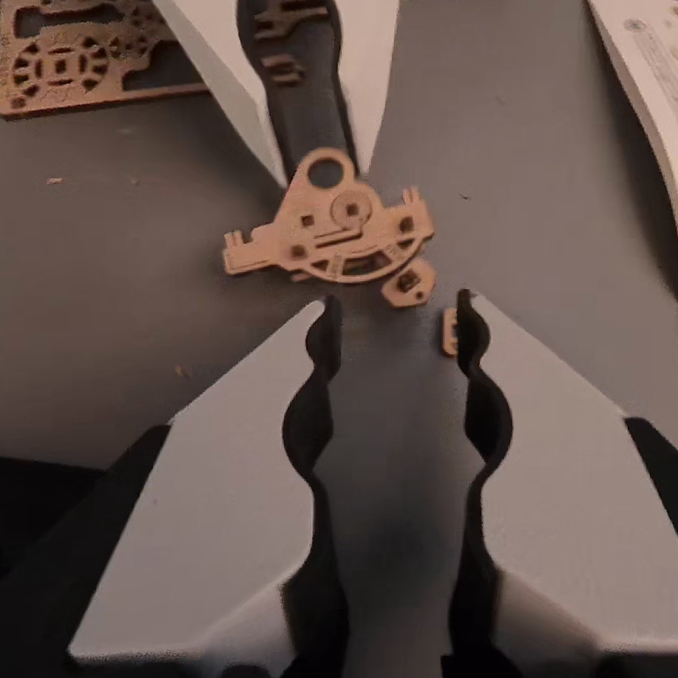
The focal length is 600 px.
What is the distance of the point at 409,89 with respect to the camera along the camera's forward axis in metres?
0.21

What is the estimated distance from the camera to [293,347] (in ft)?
0.38

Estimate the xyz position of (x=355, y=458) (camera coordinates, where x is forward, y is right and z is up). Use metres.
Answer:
(0.157, 0.006, -0.032)

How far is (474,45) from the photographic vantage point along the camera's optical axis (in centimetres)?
21.2

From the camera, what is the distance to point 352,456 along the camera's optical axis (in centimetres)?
15.7

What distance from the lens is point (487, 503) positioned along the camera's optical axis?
78 millimetres

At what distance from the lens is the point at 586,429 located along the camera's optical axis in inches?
3.47

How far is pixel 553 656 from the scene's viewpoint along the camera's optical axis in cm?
6.4

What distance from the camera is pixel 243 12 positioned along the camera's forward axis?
0.16 metres

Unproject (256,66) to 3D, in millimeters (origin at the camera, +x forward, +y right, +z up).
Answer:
(159, -20, 70)

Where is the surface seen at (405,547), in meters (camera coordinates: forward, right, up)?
(0.147, 0.018, -0.053)

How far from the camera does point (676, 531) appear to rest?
0.231ft
